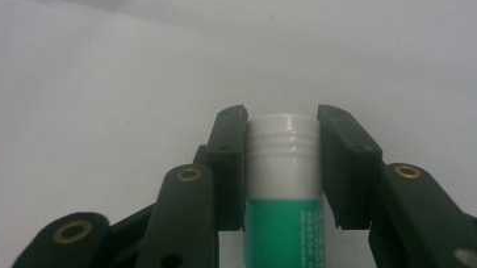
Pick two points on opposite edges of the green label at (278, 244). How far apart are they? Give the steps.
Physical size ≈ 2.4 cm
Endpoints: (245, 244), (323, 244)
Size in the image = 323 - 245 = 78 px
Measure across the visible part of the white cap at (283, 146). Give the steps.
Physical size ≈ 2.6 cm
Endpoints: (283, 114), (283, 199)
Size in the image = 199 - 114 = 85 px
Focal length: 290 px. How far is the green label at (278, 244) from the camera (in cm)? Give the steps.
Depth = focal length * physical size / size in the image = 290 * 2.4 / 78 = 8.9 cm
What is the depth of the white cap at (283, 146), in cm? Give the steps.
Depth = focal length * physical size / size in the image = 290 * 2.6 / 85 = 8.9 cm
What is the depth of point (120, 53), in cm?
15.1
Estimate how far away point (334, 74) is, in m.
0.141
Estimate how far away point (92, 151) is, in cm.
12.8
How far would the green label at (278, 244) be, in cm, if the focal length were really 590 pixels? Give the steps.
Depth = focal length * physical size / size in the image = 590 * 2.4 / 78 = 18.2 cm
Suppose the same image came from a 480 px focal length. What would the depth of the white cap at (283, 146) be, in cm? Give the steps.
Depth = focal length * physical size / size in the image = 480 * 2.6 / 85 = 14.7 cm
